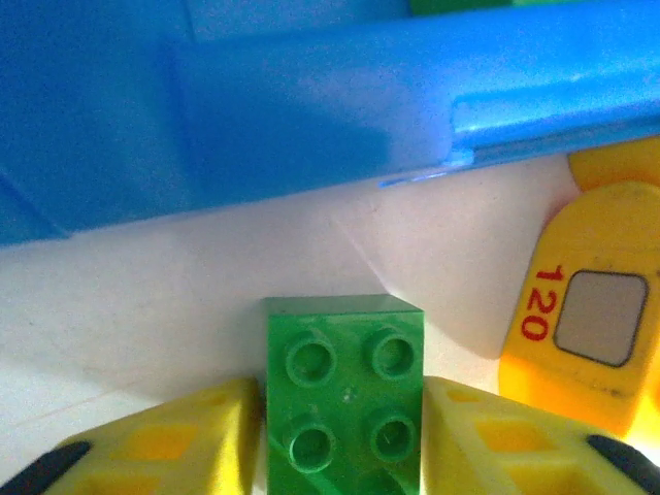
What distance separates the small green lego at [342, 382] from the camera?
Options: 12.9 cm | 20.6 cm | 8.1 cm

8.1 cm

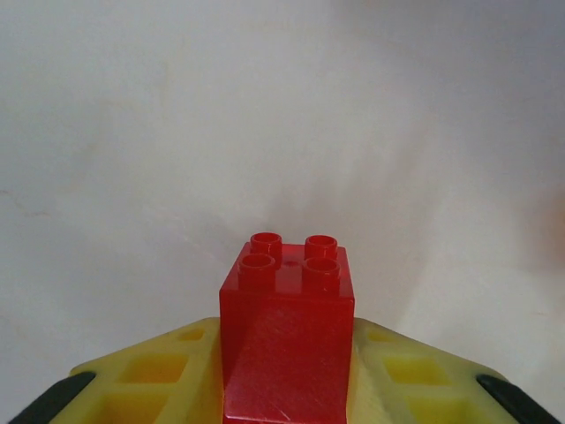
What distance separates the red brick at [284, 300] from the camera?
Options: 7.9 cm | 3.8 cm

7.9 cm

